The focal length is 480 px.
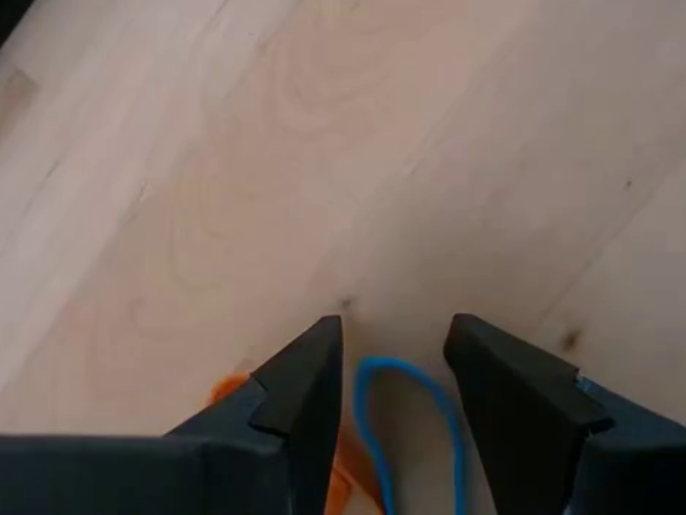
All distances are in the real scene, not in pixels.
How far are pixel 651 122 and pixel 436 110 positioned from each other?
1.78 inches

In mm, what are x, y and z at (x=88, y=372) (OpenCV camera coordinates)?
(-65, 29, 122)

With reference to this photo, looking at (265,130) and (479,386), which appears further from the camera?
(265,130)

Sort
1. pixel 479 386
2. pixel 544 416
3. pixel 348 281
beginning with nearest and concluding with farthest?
pixel 544 416
pixel 479 386
pixel 348 281

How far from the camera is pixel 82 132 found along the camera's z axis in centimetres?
12.5

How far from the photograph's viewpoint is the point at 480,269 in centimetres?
10.4

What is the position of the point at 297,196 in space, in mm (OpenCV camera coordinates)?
(-11, -14, 113)

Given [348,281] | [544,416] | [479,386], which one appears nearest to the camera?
[544,416]

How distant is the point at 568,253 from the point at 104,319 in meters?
0.11

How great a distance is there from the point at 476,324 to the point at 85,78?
11.6cm

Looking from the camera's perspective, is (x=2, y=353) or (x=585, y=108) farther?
(x=2, y=353)

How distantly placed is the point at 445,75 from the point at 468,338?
59mm

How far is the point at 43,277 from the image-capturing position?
0.413 ft

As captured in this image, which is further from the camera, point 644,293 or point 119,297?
point 119,297

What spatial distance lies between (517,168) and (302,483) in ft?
0.25

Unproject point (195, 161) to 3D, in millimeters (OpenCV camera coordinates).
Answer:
(-36, -24, 118)

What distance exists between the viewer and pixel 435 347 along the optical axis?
0.10 metres

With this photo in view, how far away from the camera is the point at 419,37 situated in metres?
0.11

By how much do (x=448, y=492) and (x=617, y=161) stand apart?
0.264 ft

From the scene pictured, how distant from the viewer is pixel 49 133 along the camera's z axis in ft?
0.42

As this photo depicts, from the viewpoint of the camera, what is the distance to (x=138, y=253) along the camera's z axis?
0.395ft

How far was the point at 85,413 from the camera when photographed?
12.2 cm

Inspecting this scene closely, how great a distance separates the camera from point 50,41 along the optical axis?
5.04 inches
